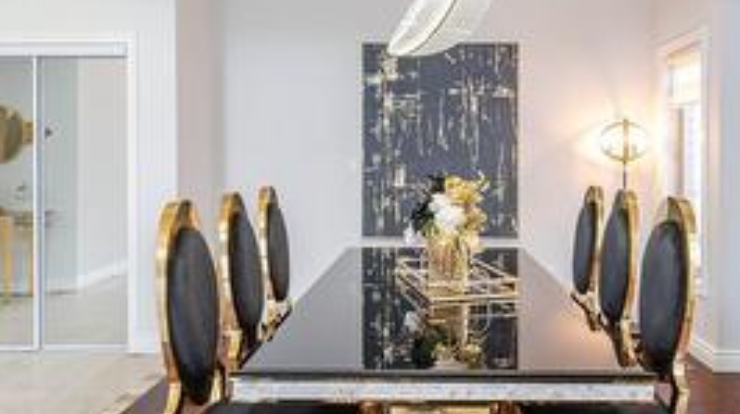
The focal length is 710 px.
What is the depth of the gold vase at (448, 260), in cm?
279.7
